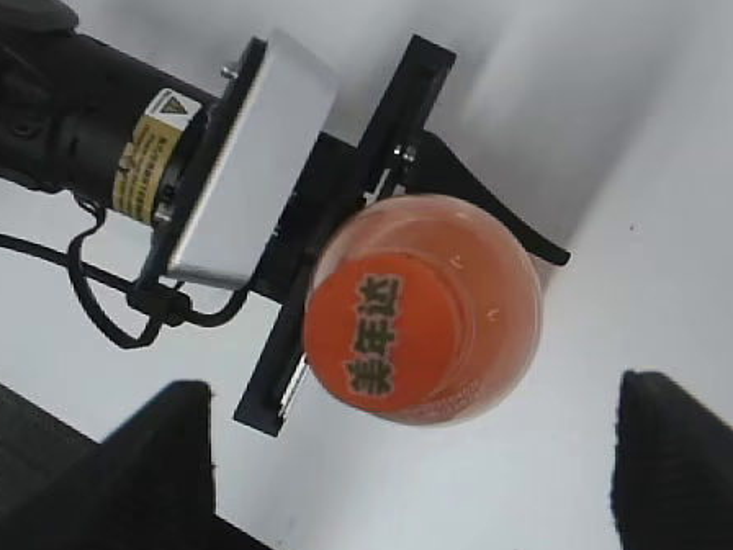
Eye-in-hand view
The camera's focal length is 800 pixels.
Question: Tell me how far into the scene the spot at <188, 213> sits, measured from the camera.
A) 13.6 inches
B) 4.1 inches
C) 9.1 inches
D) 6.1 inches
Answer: C

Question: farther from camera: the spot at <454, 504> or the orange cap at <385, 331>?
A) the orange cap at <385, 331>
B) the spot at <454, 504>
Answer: B

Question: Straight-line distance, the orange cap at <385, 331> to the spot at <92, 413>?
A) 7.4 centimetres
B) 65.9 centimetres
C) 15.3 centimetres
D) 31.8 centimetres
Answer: D

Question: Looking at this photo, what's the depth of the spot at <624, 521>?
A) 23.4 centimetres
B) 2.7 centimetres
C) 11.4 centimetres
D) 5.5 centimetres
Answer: C

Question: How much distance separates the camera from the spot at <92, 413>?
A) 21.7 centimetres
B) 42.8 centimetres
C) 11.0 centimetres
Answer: B

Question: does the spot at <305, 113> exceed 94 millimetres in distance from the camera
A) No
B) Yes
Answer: B

